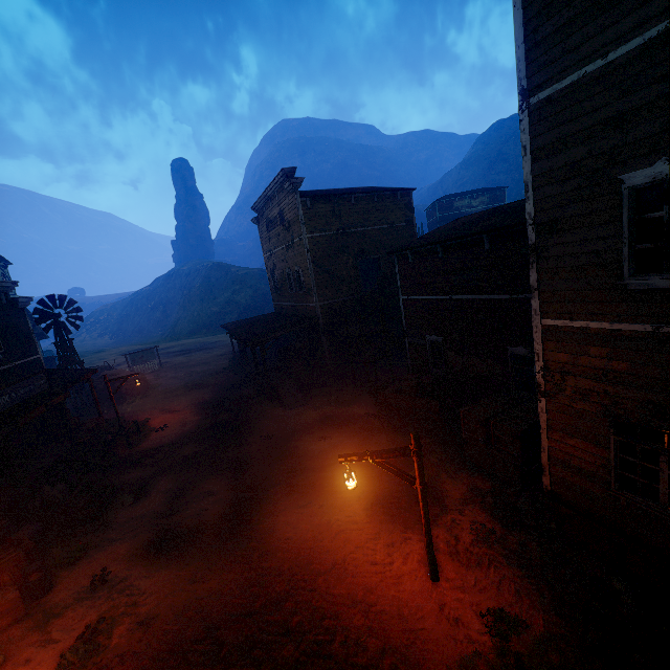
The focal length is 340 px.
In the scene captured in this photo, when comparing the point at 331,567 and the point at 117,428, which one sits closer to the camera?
the point at 331,567

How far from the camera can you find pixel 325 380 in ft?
68.0

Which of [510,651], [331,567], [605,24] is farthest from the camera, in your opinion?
[331,567]

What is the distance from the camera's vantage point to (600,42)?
16.2ft

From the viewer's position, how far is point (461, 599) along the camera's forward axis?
261 inches

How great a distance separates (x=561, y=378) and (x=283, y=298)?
21558 mm

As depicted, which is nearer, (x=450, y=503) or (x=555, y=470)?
(x=555, y=470)

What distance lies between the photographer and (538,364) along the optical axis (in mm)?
6969

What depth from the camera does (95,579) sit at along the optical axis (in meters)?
8.70

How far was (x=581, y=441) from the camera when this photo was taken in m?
6.56

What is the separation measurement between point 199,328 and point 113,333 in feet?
85.4

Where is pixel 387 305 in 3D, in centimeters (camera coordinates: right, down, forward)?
(311, -176, 1973)

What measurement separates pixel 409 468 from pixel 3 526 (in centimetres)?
1266

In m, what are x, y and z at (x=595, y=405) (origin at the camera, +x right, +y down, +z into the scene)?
(4.80, 1.30, 6.18)

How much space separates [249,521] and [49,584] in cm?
505

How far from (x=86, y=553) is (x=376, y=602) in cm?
858

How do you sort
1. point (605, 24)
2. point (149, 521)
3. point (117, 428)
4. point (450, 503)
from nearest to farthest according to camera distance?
point (605, 24)
point (450, 503)
point (149, 521)
point (117, 428)

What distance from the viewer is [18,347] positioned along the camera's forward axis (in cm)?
1636

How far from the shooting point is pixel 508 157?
246 ft

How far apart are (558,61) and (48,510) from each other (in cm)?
1897

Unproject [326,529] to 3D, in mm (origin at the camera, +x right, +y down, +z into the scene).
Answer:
(-241, 5253, 9062)

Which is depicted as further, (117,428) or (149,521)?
(117,428)

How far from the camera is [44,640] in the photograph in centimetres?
730
